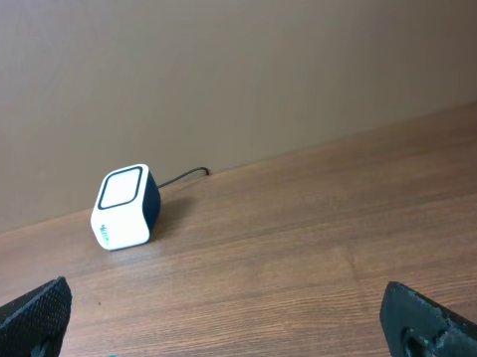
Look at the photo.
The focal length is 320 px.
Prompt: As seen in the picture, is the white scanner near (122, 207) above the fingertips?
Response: yes

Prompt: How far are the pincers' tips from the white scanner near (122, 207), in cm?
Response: around 42.4 cm

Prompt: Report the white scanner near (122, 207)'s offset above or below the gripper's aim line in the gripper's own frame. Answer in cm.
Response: 17.3 cm down

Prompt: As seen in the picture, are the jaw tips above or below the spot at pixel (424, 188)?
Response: below

